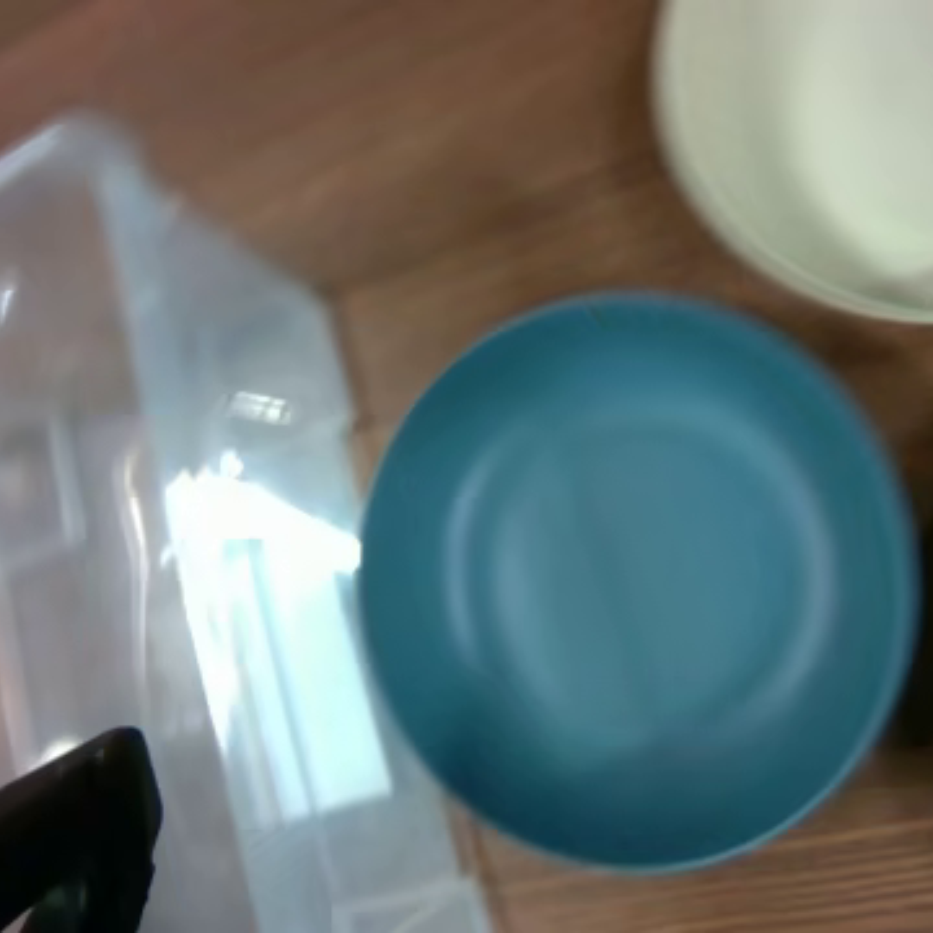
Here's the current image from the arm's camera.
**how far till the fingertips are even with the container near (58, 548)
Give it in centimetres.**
30.9 centimetres.

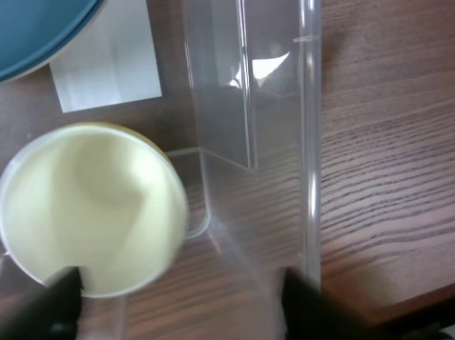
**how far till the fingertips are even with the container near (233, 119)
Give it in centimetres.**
16.2 centimetres.

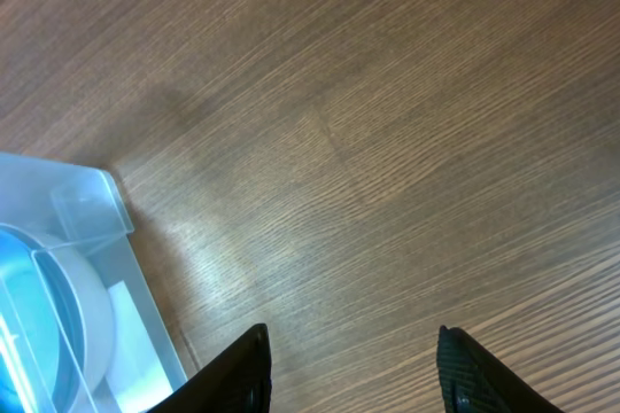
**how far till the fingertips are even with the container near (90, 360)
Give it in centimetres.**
15.0 centimetres.

